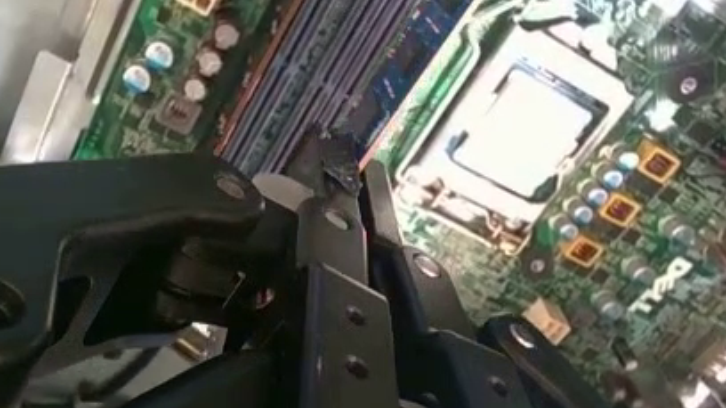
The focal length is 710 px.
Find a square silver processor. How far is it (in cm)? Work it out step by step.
Location: (532, 111)
Edges: (446, 223), (577, 52)
Span in pixels = √((577 − 446)² + (223 − 52)²) = 215 px
Real span ≈ 6.6 cm
Depth = focal length × real span / span in pixels = 710 × 6.6 / 215 = 21.8 cm
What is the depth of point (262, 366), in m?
0.087
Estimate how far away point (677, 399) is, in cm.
25.5
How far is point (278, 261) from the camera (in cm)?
11.4
